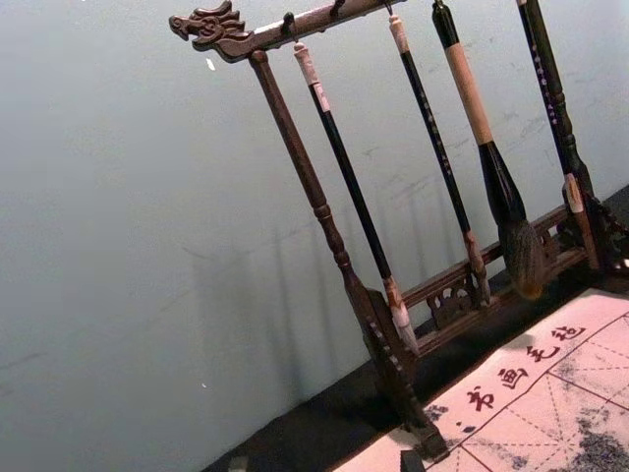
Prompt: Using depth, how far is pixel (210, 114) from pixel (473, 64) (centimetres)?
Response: 28.3 centimetres

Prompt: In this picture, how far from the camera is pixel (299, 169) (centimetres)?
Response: 23.6 centimetres

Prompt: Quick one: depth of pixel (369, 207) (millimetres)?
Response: 376 millimetres

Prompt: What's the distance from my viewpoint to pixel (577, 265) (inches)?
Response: 11.8 inches

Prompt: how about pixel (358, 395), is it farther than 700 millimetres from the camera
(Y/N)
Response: N

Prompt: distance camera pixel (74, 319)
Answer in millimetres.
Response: 296 millimetres

